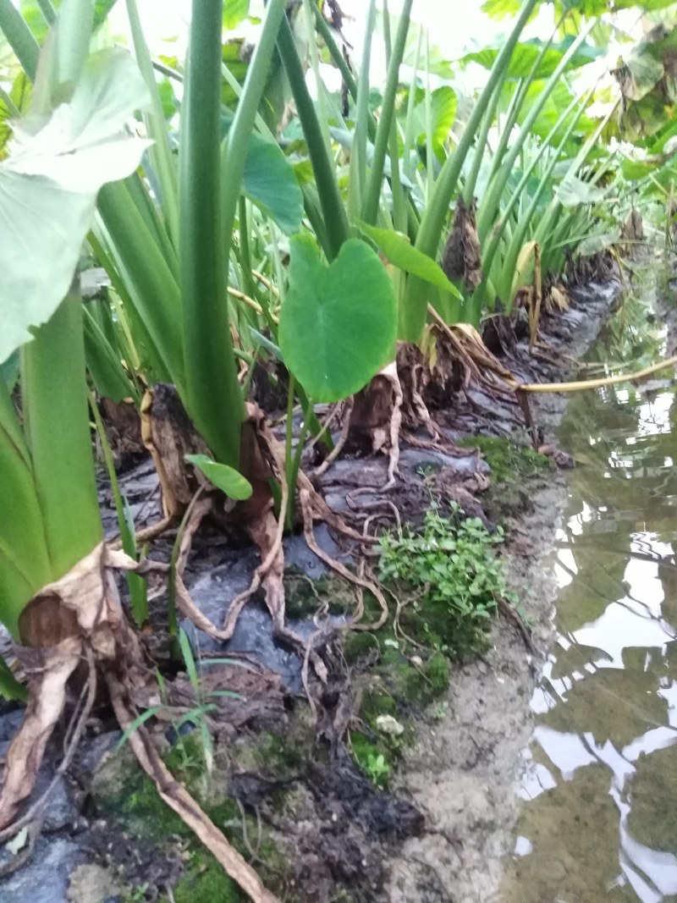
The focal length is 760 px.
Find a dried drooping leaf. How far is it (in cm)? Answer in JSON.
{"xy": [172, 446], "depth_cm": 88.0}
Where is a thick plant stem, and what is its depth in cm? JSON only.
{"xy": [63, 435], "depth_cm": 65.3}
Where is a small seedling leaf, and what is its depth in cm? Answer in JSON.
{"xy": [409, 257], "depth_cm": 91.4}
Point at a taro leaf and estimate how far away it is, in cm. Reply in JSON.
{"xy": [336, 318], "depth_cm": 82.4}
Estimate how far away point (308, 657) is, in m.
0.785
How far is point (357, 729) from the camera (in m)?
0.752
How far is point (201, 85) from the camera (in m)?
0.704
